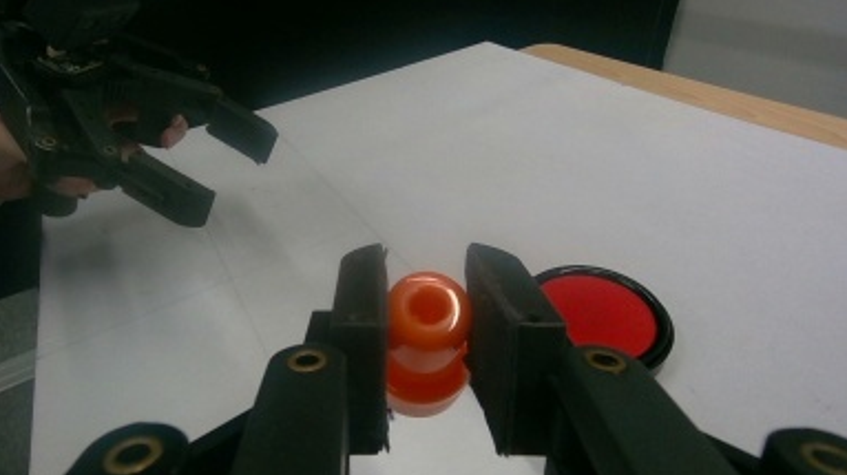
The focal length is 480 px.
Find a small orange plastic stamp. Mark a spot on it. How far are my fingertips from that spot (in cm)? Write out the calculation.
Where the fingertips would meet: pixel (421, 294), depth ≈ 11.2 cm
Small orange plastic stamp: pixel (427, 301), depth ≈ 9.7 cm
Ahead = object depth − fingertip depth = 9.7 − 11.2 = -1.5 cm
Right of the fingertips ≈ 0.0 cm
Down from the fingertips ≈ 0.0 cm
Distance = √(ahead² + right² + down²) = √((-1.5)² + 0.0² + 0.0²) = 1.5 cm
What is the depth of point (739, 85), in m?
1.452
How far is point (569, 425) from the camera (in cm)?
6.9
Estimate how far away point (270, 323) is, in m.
0.254
